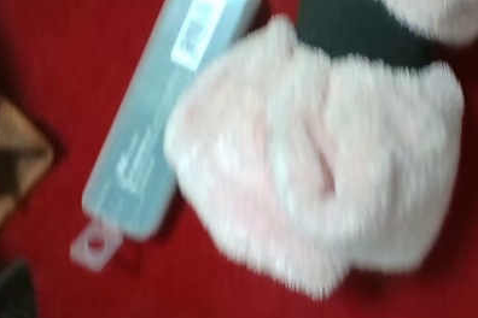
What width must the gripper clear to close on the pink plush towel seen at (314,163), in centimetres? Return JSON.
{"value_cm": 10.2}
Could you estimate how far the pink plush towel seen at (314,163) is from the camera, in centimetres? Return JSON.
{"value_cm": 21.8}
